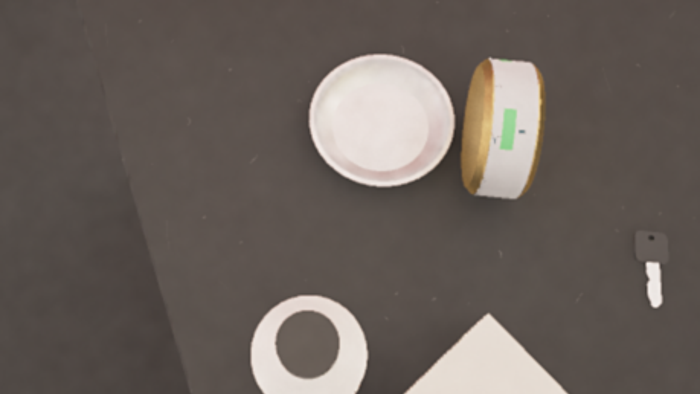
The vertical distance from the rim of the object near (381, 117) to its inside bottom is 1.3 centimetres.
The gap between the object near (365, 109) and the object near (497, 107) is 0.8 centimetres.
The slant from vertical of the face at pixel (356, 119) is 90°.
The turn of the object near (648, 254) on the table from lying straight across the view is 84°.
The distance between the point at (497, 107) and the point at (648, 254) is 15.0 centimetres.
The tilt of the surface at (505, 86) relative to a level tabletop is 11°.
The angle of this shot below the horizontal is 71°.
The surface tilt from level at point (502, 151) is 43°.
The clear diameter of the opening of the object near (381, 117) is 9.1 centimetres.
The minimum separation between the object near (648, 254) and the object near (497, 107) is 8.2 centimetres.
